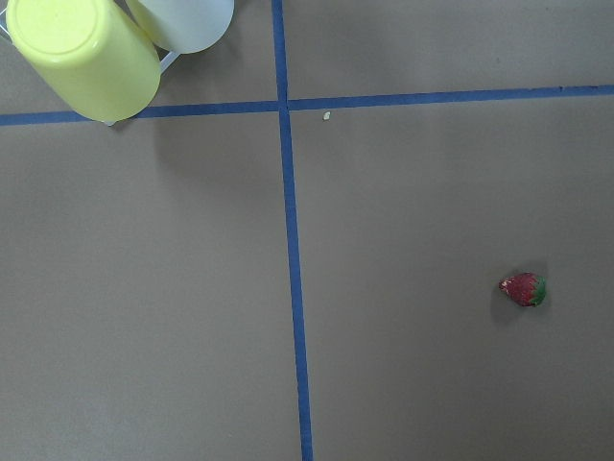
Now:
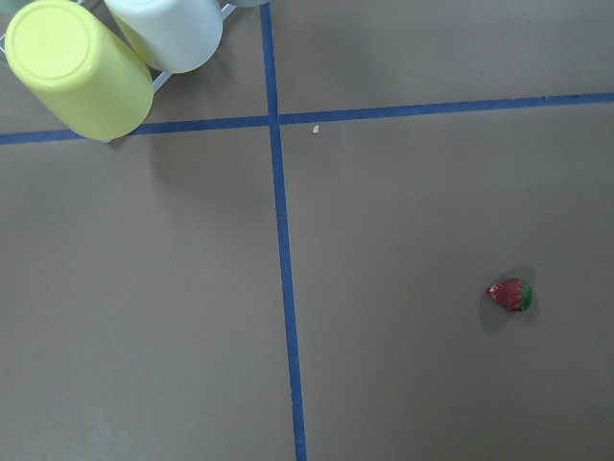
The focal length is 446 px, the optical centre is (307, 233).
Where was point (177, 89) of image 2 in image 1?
[185, 71]
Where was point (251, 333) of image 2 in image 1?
[257, 325]
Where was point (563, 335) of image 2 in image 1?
[575, 332]
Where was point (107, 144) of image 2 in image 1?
[111, 127]
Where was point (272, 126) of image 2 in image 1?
[282, 111]
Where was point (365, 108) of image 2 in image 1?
[377, 94]
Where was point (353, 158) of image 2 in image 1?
[365, 147]
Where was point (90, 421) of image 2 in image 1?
[91, 412]
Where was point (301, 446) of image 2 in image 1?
[307, 440]
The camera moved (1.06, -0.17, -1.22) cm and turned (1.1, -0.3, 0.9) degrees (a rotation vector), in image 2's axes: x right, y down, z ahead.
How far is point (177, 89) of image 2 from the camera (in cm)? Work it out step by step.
In image 1: (185, 71)
Lens distortion: small
With the camera's turn undone = (185, 71) rotated by (-1.1, 0.3, -0.9) degrees = (186, 83)
Shift in x = 186 - 177 = 9 px, too small to triangulate
Depth by eye ≈ 42.1 cm
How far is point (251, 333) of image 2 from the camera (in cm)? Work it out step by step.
In image 1: (257, 325)
Lens distortion: small
With the camera's turn undone = (257, 325) rotated by (-1.1, 0.3, -0.9) degrees = (261, 335)
Shift in x = 261 - 251 = 10 px
Pixels from centre = 261 - 307 = -46 px
Depth = (focal length · move right - pixels from centre · move ahead) / shift = (446 · 1.06 - (-46) · (-1.22)) / 10 = (472.76 - 56.12) / 10 = 416.64 / 10 = 41.7 cm
